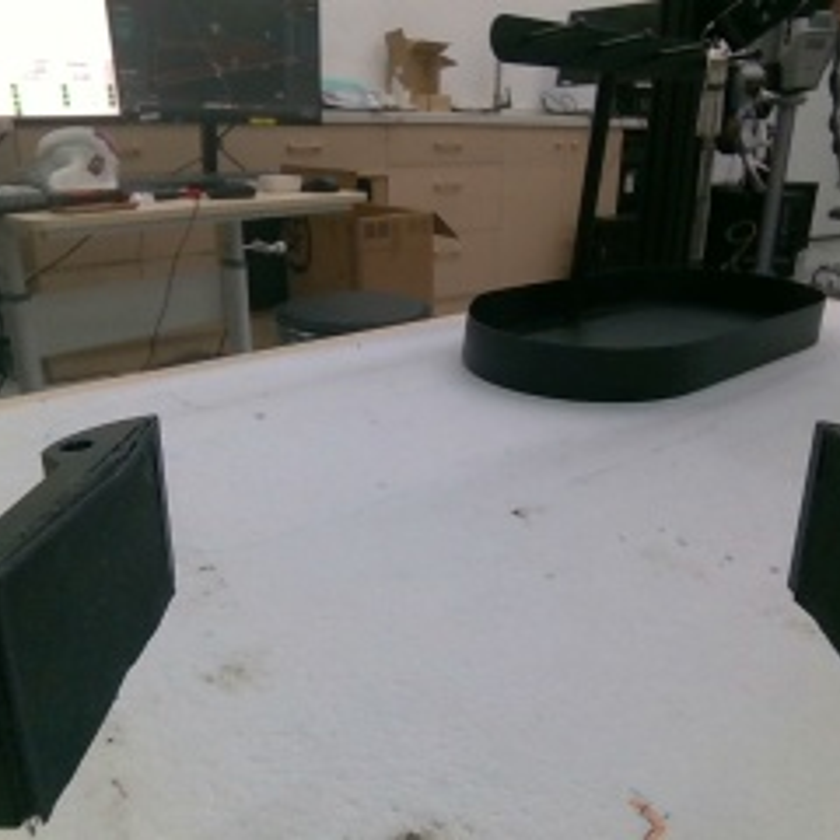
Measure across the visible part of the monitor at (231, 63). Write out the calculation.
Real size ≈ 41.9 cm
Endpoints: (117, 63), (316, 63)
Apparent size = 316 - 117 = 199 px
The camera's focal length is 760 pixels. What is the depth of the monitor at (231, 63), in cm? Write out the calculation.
Depth = focal length · real size / apparent size = 760 · 41.9 / 199 = 160.0 cm
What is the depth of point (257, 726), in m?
0.187
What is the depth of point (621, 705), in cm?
19.7
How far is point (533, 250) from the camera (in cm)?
292.0
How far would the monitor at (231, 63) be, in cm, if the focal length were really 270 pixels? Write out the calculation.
Depth = focal length · real size / apparent size = 270 · 41.9 / 199 = 56.8 cm
